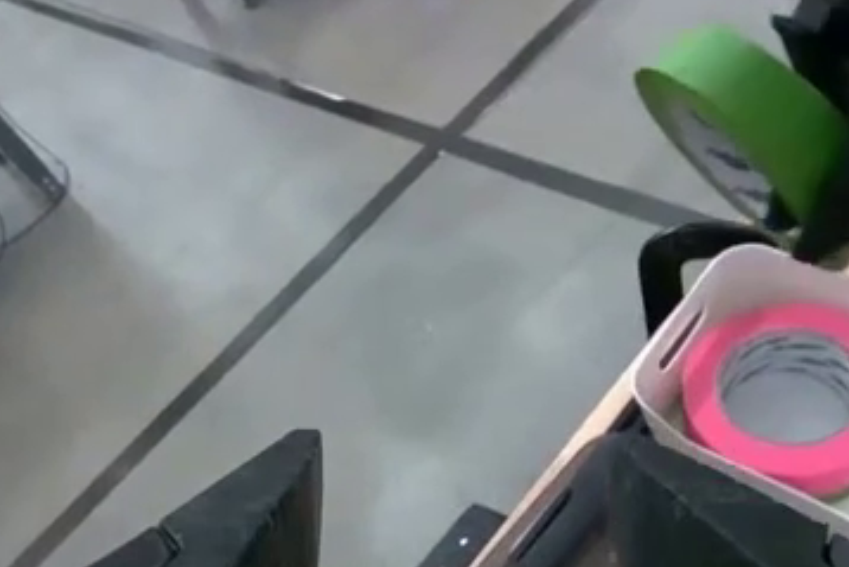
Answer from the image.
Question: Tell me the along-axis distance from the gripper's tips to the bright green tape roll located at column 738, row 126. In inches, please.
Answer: 7.4 in

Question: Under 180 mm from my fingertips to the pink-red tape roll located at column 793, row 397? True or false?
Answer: false

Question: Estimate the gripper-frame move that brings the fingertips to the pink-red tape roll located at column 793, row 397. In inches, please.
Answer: 9.4 in right, 5.5 in down, 13.7 in forward

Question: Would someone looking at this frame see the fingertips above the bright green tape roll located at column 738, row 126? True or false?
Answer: false

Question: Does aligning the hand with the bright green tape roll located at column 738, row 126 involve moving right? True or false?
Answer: true

